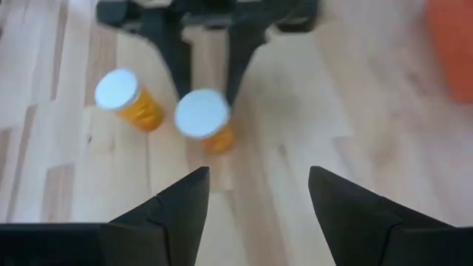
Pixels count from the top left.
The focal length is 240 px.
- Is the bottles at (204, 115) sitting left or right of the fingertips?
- Left.
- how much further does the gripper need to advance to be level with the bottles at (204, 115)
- 10 cm.
